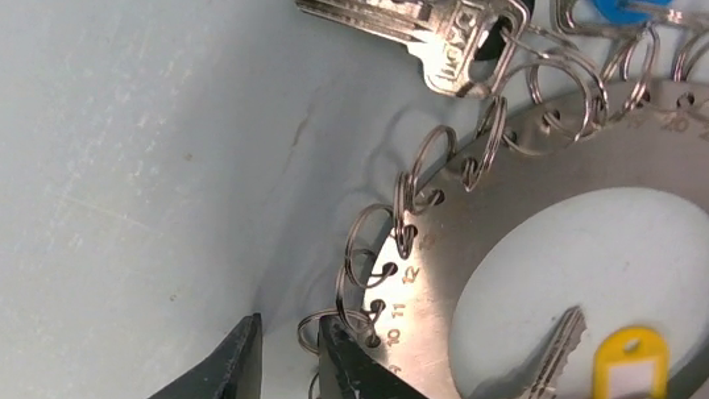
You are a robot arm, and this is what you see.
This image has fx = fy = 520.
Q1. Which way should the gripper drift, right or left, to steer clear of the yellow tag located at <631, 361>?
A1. left

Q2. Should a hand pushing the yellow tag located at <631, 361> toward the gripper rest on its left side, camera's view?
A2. no

